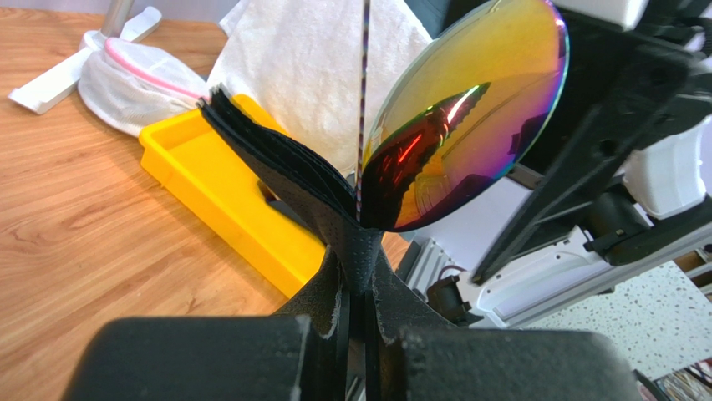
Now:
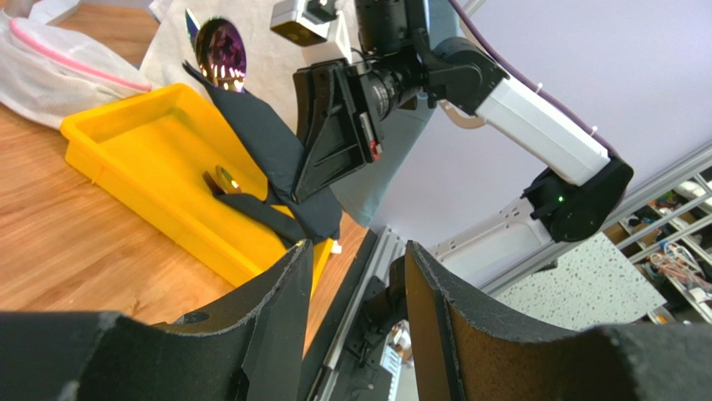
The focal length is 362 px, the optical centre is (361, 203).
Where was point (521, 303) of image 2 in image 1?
[570, 326]
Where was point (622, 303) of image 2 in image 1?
[690, 338]
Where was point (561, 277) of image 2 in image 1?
[618, 303]
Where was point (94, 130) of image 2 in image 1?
[165, 139]
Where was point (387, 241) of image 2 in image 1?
[430, 254]
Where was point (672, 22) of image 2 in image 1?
out of view
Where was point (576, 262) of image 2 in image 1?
[636, 288]
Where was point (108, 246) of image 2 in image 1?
[171, 245]
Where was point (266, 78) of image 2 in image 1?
[321, 92]
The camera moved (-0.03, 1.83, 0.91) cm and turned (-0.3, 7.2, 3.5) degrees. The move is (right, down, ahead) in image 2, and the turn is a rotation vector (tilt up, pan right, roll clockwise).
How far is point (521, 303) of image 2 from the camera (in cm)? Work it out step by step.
Match in image 1: (570, 326)
Lens distortion: small
With the camera's turn undone = (570, 326) rotated by (0.3, -7.2, -3.5) degrees = (519, 306)
Disparity in y = 306 − 303 = 3 px, too small to triangulate
Depth by eye ≈ 237.4 cm
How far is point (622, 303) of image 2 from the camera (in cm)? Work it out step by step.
Match in image 1: (690, 338)
Lens distortion: small
With the camera's turn undone = (690, 338) rotated by (0.3, -7.2, -3.5) degrees = (621, 306)
Disparity in y = 306 − 303 = 3 px, too small to triangulate
Depth by eye ≈ 228.1 cm
